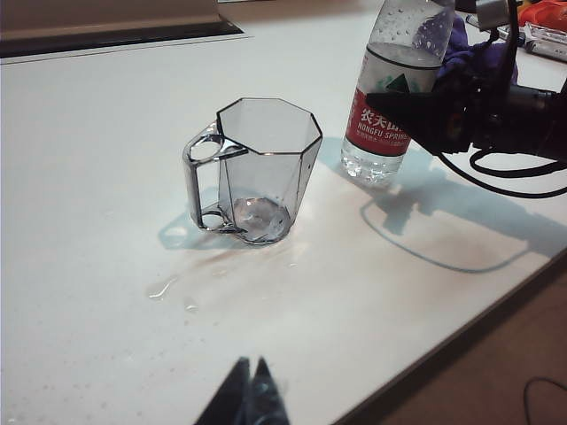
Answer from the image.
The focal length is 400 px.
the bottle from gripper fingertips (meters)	0.318
